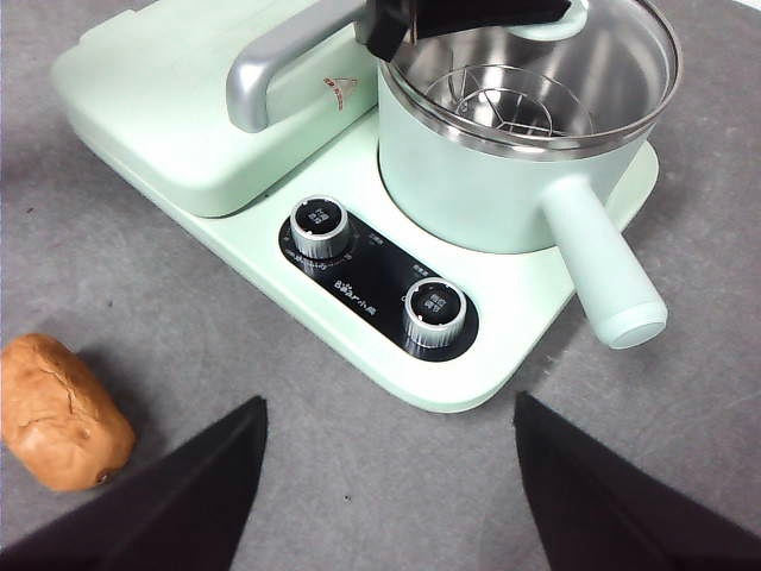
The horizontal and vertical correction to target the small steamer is 5 cm to the right and 3 cm up.
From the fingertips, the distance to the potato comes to 23 cm.
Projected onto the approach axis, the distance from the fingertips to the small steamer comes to 16 cm.
